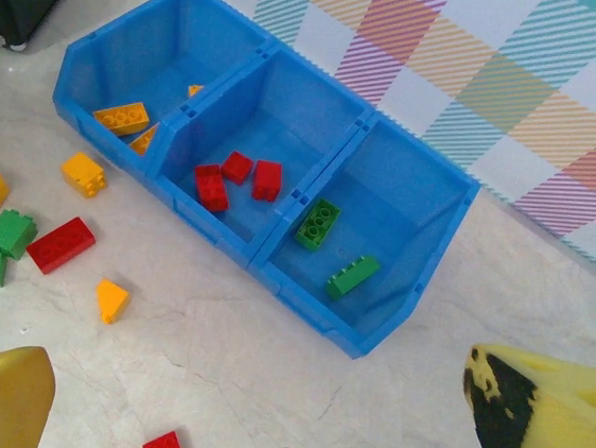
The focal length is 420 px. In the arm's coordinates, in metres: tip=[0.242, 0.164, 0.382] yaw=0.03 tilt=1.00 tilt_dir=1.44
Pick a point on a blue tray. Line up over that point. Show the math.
Blue tray: at (237, 246)
Going straight down, the gripper lands at: (167, 431)
Gap right in the picture ≈ 0.055 m
Gap up in the picture ≈ 0.176 m
Picture right, in the arm's axes = (cos(yaw), sin(yaw)) = (cos(0.03), sin(0.03)) = (1.000, 0.030)
Picture up, in the arm's axes = (-sin(yaw), cos(yaw)) = (-0.030, 1.000)
Move = gap right * picture right + gap up * picture up = 0.055 * (1.000, 0.030) + 0.176 * (-0.030, 1.000) = (0.050, 0.178) m
New position = tip + move = (0.242, 0.164) + (0.050, 0.178) = (0.292, 0.342) m
Distance to move = sqrt(0.050^2 + 0.178^2) = 0.185 m
Lined up already (within 0.02 m)? 0.185 >= 0.02, so no
